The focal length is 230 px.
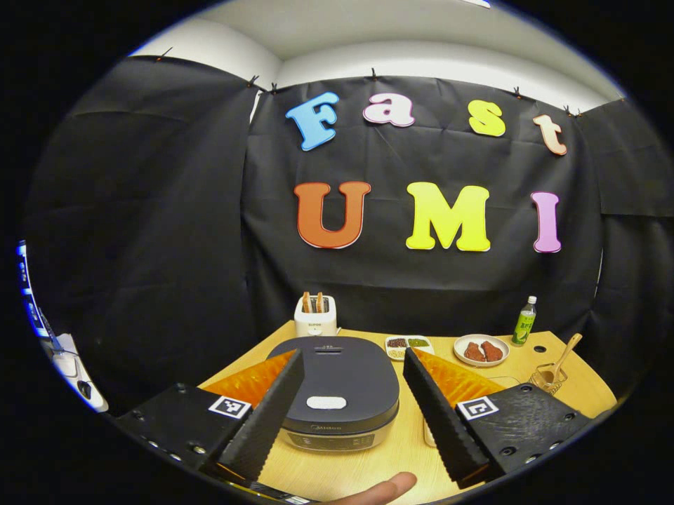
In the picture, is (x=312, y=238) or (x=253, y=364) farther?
(x=312, y=238)

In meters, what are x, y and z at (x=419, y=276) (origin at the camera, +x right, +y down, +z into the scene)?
(0.319, 0.107, 0.820)

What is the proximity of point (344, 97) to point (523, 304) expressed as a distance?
1.36 metres

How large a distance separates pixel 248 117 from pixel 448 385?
4.117 ft

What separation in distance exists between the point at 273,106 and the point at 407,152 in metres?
0.76

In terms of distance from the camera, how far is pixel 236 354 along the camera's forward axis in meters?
0.89

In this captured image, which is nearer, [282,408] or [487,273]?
[282,408]

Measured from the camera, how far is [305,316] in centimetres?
58.9

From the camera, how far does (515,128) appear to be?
2.103 feet

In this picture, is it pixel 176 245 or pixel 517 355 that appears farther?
pixel 176 245

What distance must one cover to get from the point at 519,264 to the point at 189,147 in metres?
1.46

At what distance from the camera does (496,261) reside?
2.386ft

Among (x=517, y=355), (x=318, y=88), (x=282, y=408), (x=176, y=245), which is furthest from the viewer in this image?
(x=318, y=88)

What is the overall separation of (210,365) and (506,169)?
1643mm

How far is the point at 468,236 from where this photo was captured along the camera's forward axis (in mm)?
766

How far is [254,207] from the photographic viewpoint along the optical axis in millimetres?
933

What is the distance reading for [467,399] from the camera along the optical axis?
65 mm

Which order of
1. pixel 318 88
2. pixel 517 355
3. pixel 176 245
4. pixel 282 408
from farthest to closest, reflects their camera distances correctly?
pixel 318 88
pixel 176 245
pixel 517 355
pixel 282 408

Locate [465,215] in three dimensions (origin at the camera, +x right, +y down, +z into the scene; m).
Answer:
(0.501, -0.169, 0.768)

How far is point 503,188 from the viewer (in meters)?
0.71

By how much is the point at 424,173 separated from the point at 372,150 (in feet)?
0.79

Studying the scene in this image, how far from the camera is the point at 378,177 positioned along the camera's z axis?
84.1 cm

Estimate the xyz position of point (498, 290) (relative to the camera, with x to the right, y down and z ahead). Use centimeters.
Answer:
(65.4, 17.5, 72.5)
